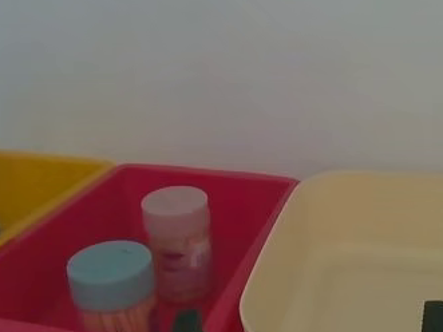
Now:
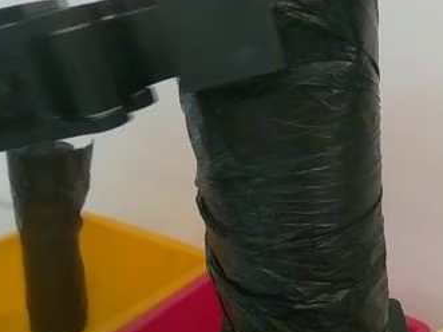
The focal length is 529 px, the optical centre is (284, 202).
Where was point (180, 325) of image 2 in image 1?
[88, 218]
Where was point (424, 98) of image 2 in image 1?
out of view
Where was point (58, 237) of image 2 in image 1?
out of view
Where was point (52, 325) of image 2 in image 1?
out of view
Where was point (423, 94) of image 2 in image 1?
out of view
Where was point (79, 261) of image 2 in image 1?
out of view
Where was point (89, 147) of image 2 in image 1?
out of view
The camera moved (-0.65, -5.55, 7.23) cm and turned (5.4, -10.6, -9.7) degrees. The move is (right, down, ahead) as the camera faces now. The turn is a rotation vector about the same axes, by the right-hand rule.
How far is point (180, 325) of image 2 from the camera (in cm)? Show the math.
Same point in image 1: (88, 218)
Lens distortion: small
Corrected for the turn = (88, 218) rotated by (-5.4, 10.6, 9.7) degrees = (188, 242)
Parallax in y = 242 − 325 = -83 px
Pixels from centre = 242 − 202 = 40 px
Depth = (focal length × move down − pixels from centre × move ahead) / parallax = (529 × (-5.55) − 40 × 7.23) / (-83) = (-2935.95 − 289.2) / (-83) = -3225.15 / (-83) = 38.9 cm
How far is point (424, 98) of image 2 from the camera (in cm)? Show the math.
Same point in image 1: out of view, so can't triangulate
Estimated depth ≈ 36.8 cm
